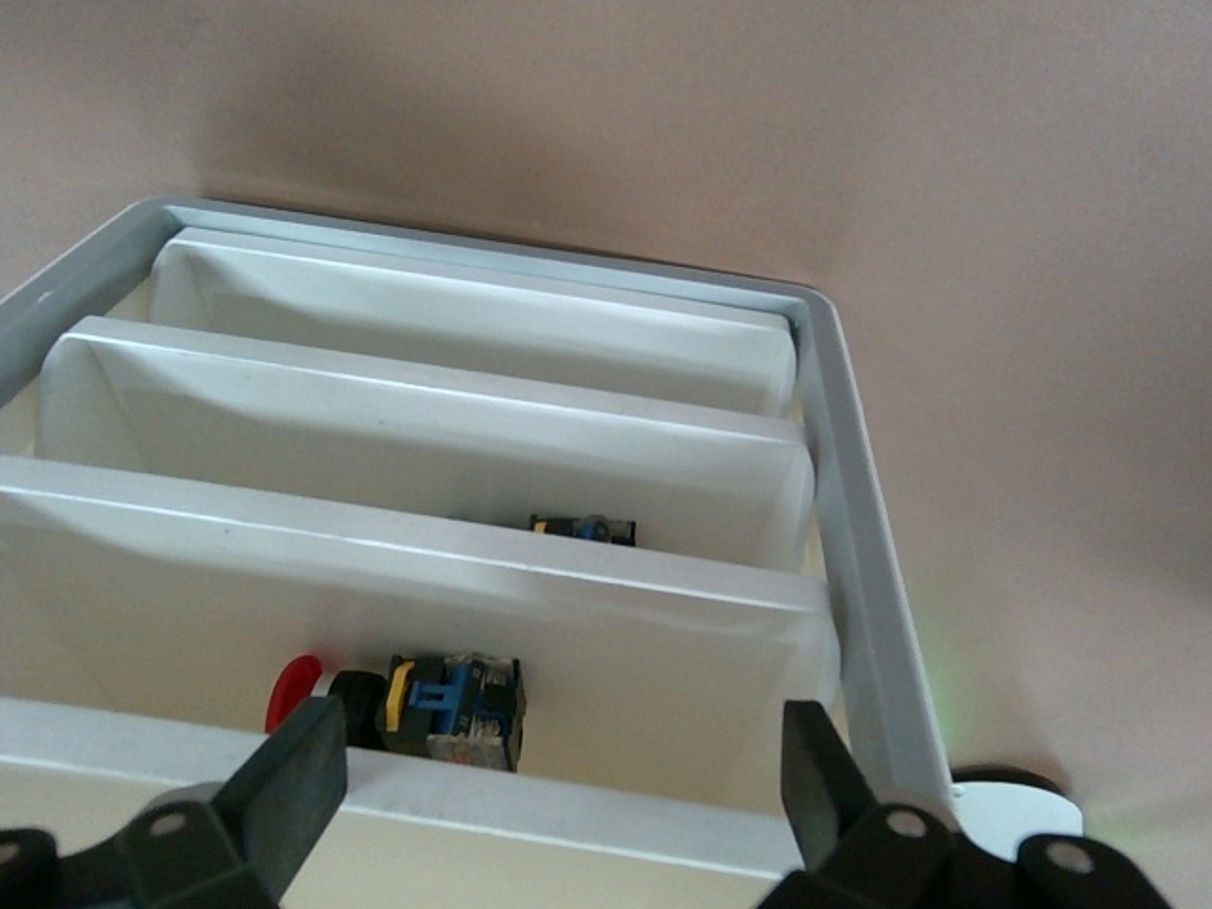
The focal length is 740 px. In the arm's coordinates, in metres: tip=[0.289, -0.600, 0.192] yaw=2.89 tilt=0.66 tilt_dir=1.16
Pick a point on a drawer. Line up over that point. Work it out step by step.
Drawer: at (476, 805)
Going straight down, the gripper lands at: (565, 740)
Error right in the image ~ -0.016 m
Error up in the image ~ -0.001 m
Image right, in the arm's axes = (cos(yaw), sin(yaw)) = (cos(2.89), sin(2.89)) = (-0.969, 0.249)
Image up, in the arm's axes = (-sin(yaw), cos(yaw)) = (-0.249, -0.969)
Move = error right * image right + error up * image up = -0.016 * (-0.969, 0.249) + (-0.001) * (-0.249, -0.969) = (0.016, -0.003) m
New position = tip + move = (0.289, -0.600) + (0.016, -0.003) = (0.305, -0.603) m
Length of the move = sqrt(0.016**2 + (-0.003)**2) = 0.016 m
Lined up before moving (within 0.02 m)? 0.016 < 0.02, so yes
